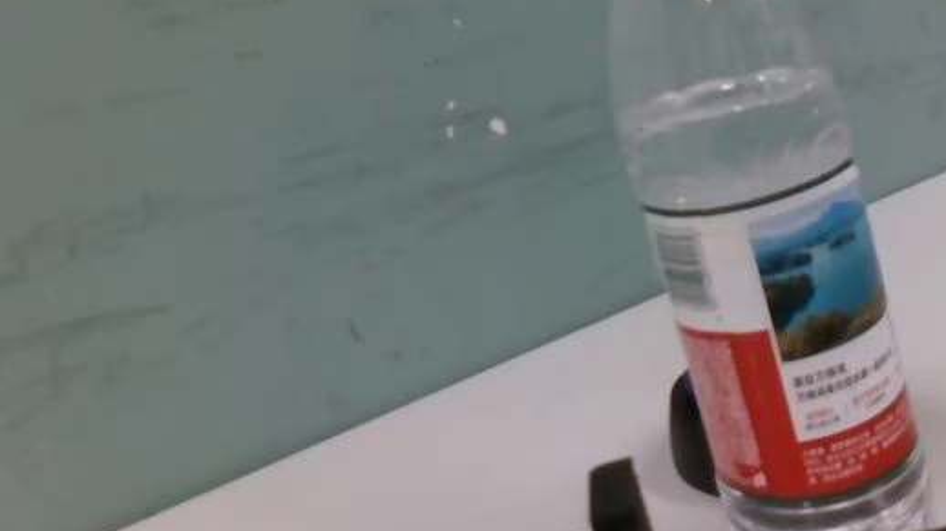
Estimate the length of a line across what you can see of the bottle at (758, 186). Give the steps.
True size ~ 5.8 cm
Opposite edges: (647, 218), (851, 160)
Size in pixels = sqrt((851 - 647)**2 + (218 - 160)**2) = 212 px
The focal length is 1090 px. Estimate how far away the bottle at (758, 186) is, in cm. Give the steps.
Depth = focal length * true size / size in pixels = 1090 * 5.8 / 212 = 29.8 cm
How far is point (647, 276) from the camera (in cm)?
63.2
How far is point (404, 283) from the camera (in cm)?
56.8
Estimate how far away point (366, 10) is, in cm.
54.2
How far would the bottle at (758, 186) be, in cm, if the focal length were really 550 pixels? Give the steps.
Depth = focal length * true size / size in pixels = 550 * 5.8 / 212 = 15.0 cm
